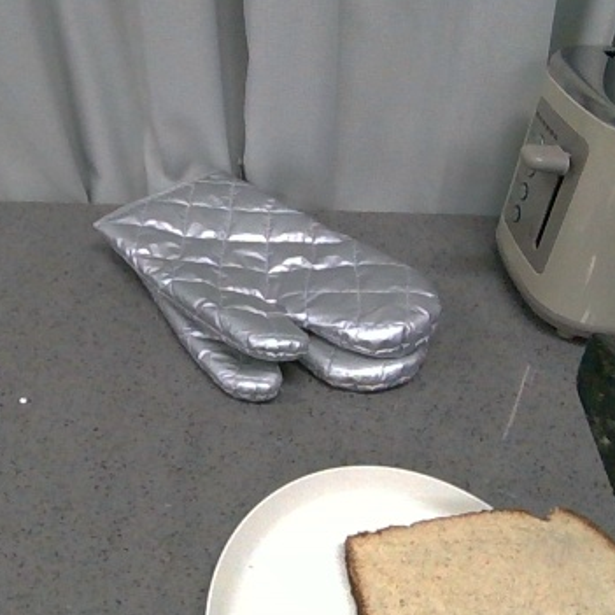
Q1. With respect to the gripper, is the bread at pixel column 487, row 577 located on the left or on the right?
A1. right

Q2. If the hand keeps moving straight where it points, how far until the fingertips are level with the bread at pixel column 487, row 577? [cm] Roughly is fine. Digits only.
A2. 14

